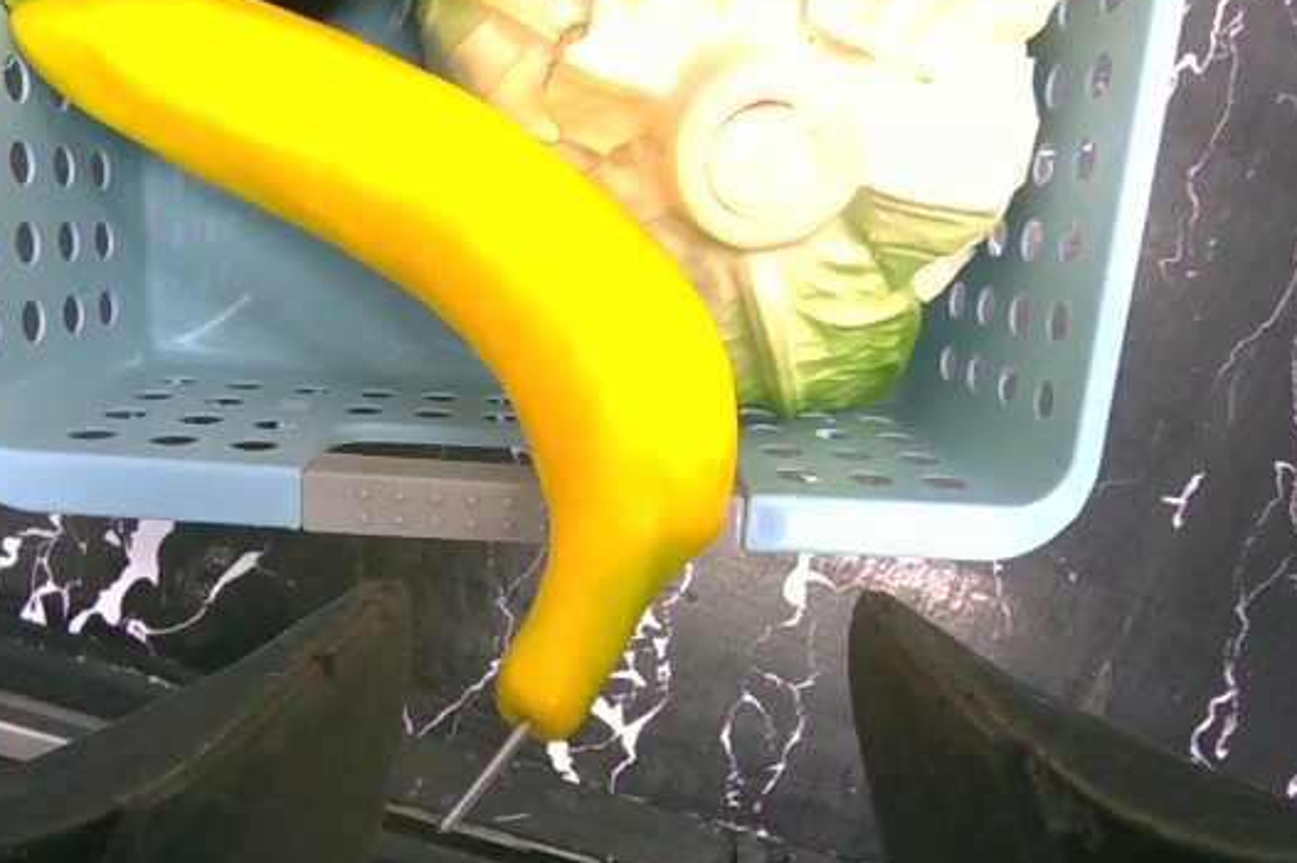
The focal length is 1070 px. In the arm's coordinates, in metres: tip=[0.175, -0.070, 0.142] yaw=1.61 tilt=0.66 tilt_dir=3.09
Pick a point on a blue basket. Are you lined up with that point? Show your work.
Blue basket: at (161, 348)
Going straight down, the gripper lands at: (620, 606)
Gap right in the image ≈ -0.104 m
Gap up in the image ≈ 0.027 m
Image right, in the arm's axes = (cos(yaw), sin(yaw)) = (cos(1.61), sin(1.61)) = (-0.039, 0.999)
Image up, in the arm's axes = (-sin(yaw), cos(yaw)) = (-0.999, -0.039)
Move = gap right × image right + gap up × image up = -0.104 × (-0.039, 0.999) + 0.027 × (-0.999, -0.039) = (-0.023, -0.105) m
New position = tip + move = (0.175, -0.070) + (-0.023, -0.105) = (0.152, -0.175) m
Distance to move = √((-0.023)² + (-0.105)²) = 0.107 m
Lined up (within 0.02 m)? 0.107 ≥ 0.02, so no
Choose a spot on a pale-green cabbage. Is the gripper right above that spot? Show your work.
Pale-green cabbage: at (755, 40)
Going straight down, the gripper lands at: (620, 606)
Gap right in the image ≈ 0.024 m
Gap up in the image ≈ 0.083 m
Image right, in the arm's axes = (cos(yaw), sin(yaw)) = (cos(1.61), sin(1.61)) = (-0.039, 0.999)
Image up, in the arm's axes = (-sin(yaw), cos(yaw)) = (-0.999, -0.039)
Move = gap right × image right + gap up × image up = 0.024 × (-0.039, 0.999) + 0.083 × (-0.999, -0.039) = (-0.084, 0.021) m
New position = tip + move = (0.175, -0.070) + (-0.084, 0.021) = (0.091, -0.049) m
Distance to move = √((-0.084)² + 0.021²) = 0.087 m
Lined up (within 0.02 m)? 0.087 ≥ 0.02, so no
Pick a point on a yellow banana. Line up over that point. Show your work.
Yellow banana: at (334, 134)
Going straight down, the gripper lands at: (620, 606)
Gap right in the image ≈ -0.047 m
Gap up in the image ≈ 0.069 m
Image right, in the arm's axes = (cos(yaw), sin(yaw)) = (cos(1.61), sin(1.61)) = (-0.039, 0.999)
Image up, in the arm's axes = (-sin(yaw), cos(yaw)) = (-0.999, -0.039)
Move = gap right × image right + gap up × image up = -0.047 × (-0.039, 0.999) + 0.069 × (-0.999, -0.039) = (-0.067, -0.050) m
New position = tip + move = (0.175, -0.070) + (-0.067, -0.050) = (0.108, -0.120) m
Distance to move = √((-0.067)² + (-0.050)²) = 0.084 m
Lined up to begin with (within 0.02 m)? 0.084 ≥ 0.02, so no
